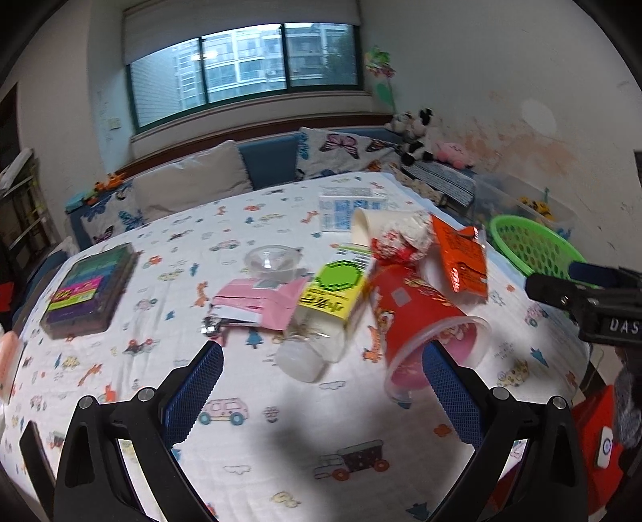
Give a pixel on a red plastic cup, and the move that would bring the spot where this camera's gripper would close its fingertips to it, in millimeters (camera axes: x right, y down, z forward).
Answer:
(417, 309), offset (70, -9, 37)

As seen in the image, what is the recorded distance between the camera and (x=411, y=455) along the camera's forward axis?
14.3cm

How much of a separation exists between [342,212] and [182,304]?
0.900 feet

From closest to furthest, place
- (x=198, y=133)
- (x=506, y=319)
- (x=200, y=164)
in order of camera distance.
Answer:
(x=506, y=319)
(x=200, y=164)
(x=198, y=133)

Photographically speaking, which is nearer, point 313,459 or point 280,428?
point 313,459

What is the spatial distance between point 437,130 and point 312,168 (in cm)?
76.2

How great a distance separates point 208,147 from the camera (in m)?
1.307

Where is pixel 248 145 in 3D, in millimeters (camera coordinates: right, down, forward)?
(-381, -679, 1148)

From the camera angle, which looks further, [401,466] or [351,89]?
[351,89]

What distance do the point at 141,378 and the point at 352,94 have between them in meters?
2.274

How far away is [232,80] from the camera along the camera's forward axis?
148.0cm

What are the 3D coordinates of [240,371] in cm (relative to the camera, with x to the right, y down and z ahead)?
(-7.7, 9.5, 21.8)

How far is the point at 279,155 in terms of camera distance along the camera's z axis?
120.3 centimetres

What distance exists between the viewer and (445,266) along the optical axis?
0.669 feet

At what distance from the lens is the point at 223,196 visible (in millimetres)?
1088

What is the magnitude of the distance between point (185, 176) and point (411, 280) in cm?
117.5

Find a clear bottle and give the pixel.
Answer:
(329,309)

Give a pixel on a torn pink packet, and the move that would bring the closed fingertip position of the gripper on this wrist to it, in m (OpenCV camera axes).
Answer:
(261, 301), offset (-0.055, -0.008, 0.095)

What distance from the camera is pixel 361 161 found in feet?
3.954

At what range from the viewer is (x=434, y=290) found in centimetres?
18.5
